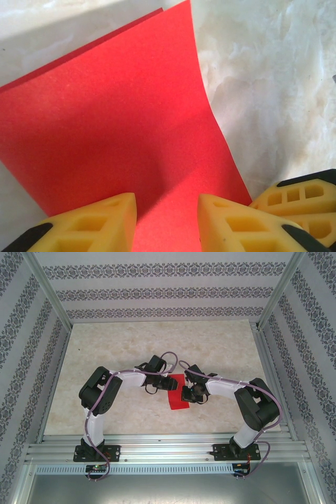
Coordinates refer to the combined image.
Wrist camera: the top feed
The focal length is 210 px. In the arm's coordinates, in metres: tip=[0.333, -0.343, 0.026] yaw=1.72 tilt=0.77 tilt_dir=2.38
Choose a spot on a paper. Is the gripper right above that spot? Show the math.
Paper: at (116, 131)
Where the gripper would land: (153, 196)
Offset right in the image ≈ -0.020 m
Offset up in the image ≈ 0.032 m
Image right, in the arm's axes = (cos(yaw), sin(yaw)) = (cos(1.72), sin(1.72)) = (-0.149, 0.989)
Image up, in the arm's axes = (-sin(yaw), cos(yaw)) = (-0.989, -0.149)
Move = offset right × image right + offset up × image up = -0.020 × (-0.149, 0.989) + 0.032 × (-0.989, -0.149) = (-0.029, -0.025) m
Target = tip + move = (0.333, -0.343) + (-0.029, -0.025) = (0.304, -0.368) m
Distance to move = √((-0.029)² + (-0.025)²) = 0.038 m
Lined up (within 0.02 m)? 0.038 ≥ 0.02, so no
